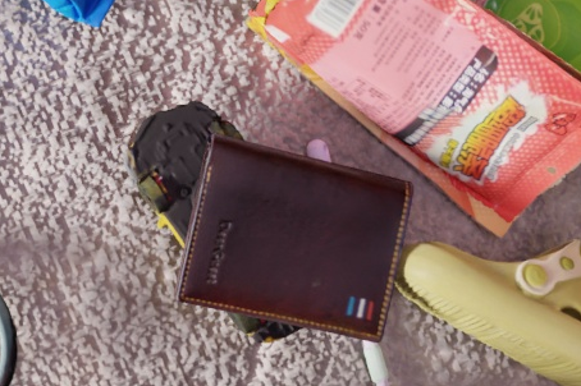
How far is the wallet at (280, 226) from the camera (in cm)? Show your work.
Edge pixels: (190, 218), (399, 263)
Actual size ≈ 12.1 cm
Size in pixels = √((399 − 190)² + (263 − 218)²) = 214 px
Focal length ≈ 1170 px
Depth = focal length × actual size / size in pixels = 1170 × 12.1 / 214 = 66.2 cm
